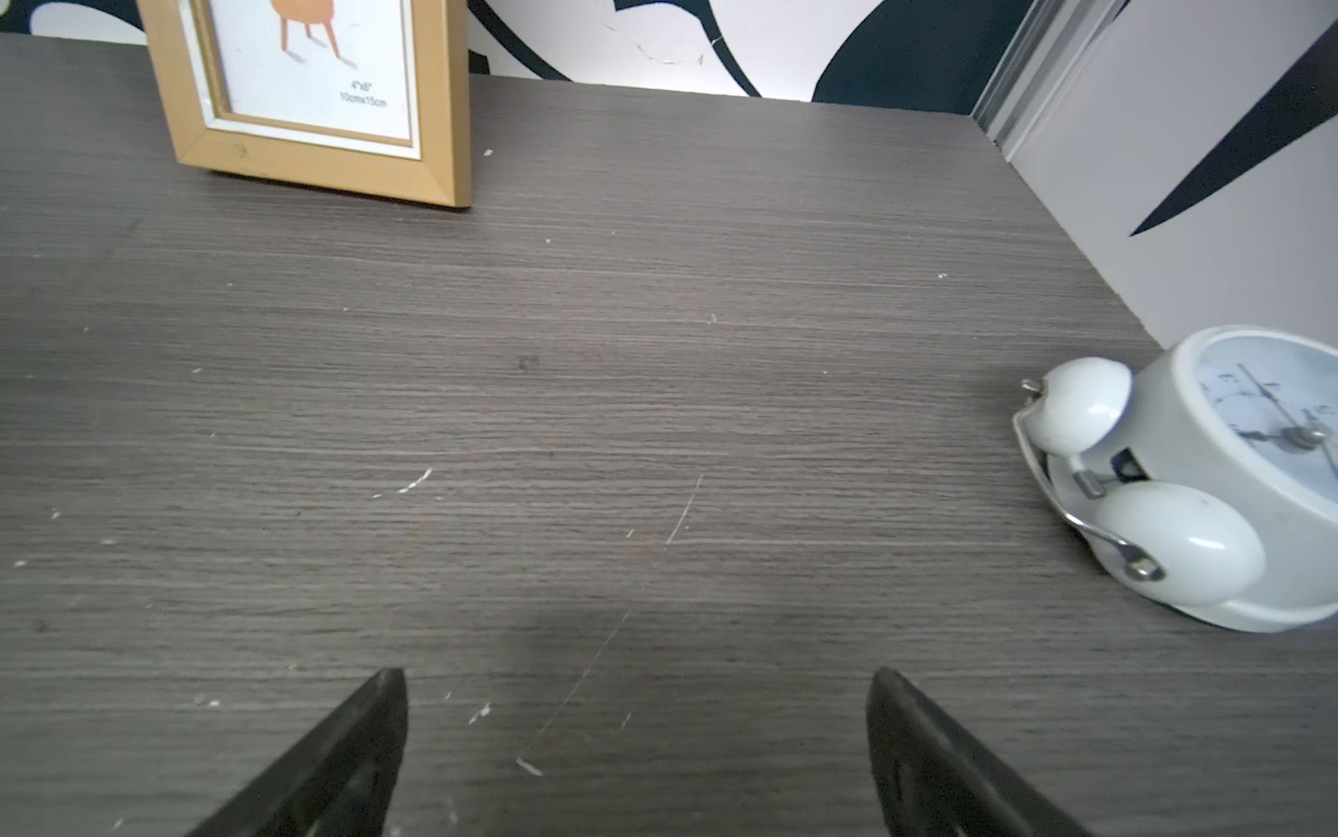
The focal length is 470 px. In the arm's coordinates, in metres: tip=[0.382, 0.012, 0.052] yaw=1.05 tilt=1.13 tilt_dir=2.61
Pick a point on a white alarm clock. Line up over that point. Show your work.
White alarm clock: at (1187, 469)
Spot straight below the gripper: (641, 720)
Gap right in the picture ≈ 0.158 m
Gap up in the picture ≈ 0.057 m
Picture right, in the arm's axes = (cos(yaw), sin(yaw)) = (cos(1.05), sin(1.05)) = (0.498, 0.867)
Picture up, in the arm's axes = (-sin(yaw), cos(yaw)) = (-0.867, 0.498)
Move = gap right · picture right + gap up · picture up = 0.158 · (0.498, 0.867) + 0.057 · (-0.867, 0.498) = (0.029, 0.165) m
New position = tip + move = (0.382, 0.012) + (0.029, 0.165) = (0.411, 0.177) m
Length of the move = √(0.029² + 0.165²) = 0.168 m
Lined up before moving (within 0.02 m)? 0.168 ≥ 0.02, so no
